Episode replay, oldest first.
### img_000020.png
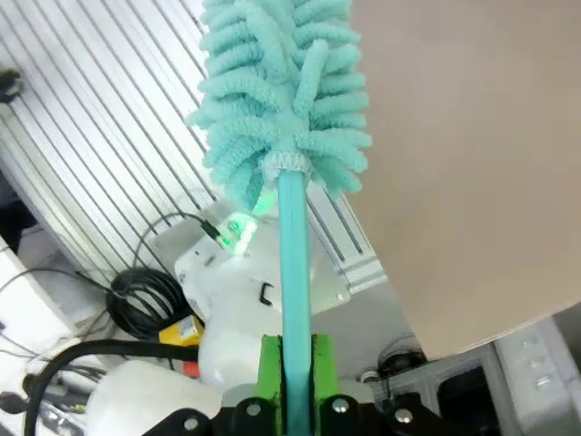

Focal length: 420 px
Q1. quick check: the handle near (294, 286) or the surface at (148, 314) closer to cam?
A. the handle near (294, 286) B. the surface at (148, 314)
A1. A

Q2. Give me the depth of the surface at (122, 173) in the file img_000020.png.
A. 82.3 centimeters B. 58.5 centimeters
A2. B

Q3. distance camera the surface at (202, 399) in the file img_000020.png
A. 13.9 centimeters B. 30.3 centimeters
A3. B

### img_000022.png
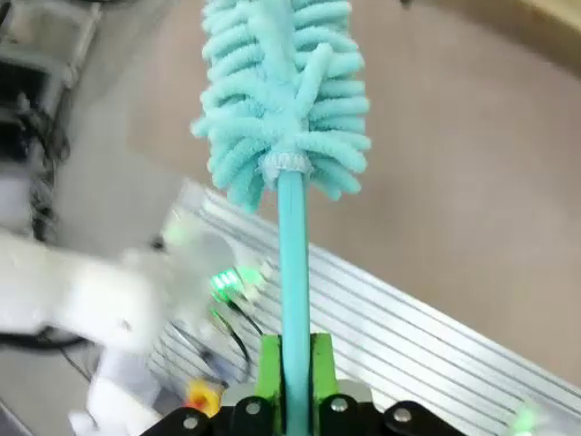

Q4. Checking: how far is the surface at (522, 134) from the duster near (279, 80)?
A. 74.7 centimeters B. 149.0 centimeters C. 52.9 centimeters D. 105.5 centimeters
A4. C

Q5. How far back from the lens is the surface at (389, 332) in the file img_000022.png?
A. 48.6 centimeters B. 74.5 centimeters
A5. B

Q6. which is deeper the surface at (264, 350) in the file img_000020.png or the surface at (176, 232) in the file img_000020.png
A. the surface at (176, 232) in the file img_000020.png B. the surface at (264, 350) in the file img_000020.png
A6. A

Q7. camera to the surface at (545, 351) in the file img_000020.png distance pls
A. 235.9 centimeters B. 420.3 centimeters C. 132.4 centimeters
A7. C

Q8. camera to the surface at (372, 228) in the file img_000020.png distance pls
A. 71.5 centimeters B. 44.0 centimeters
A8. B

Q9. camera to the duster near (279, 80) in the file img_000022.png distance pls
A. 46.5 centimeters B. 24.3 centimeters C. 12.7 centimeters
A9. C

